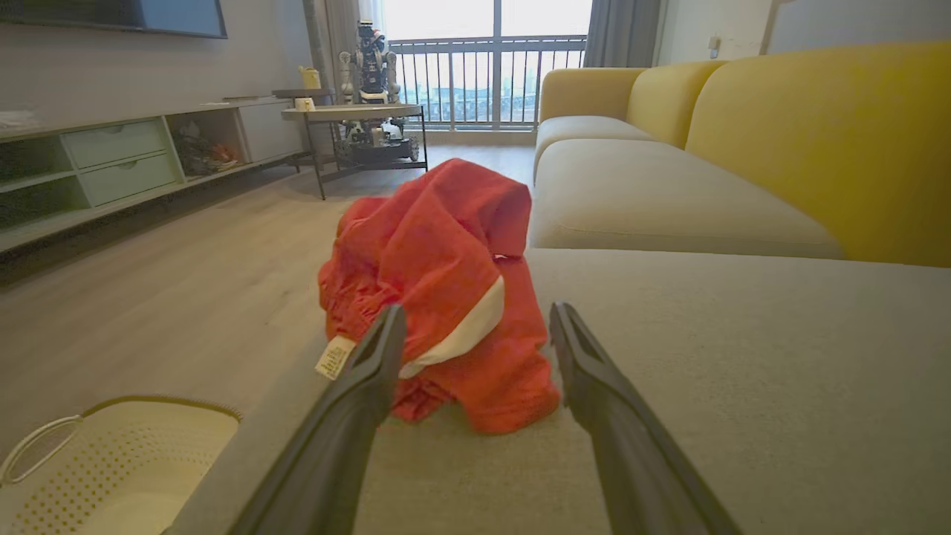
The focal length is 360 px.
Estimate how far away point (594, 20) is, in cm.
278.0
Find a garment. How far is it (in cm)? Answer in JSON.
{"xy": [446, 281], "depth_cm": 24.6}
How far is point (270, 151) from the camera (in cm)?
221.7
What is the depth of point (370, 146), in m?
2.549
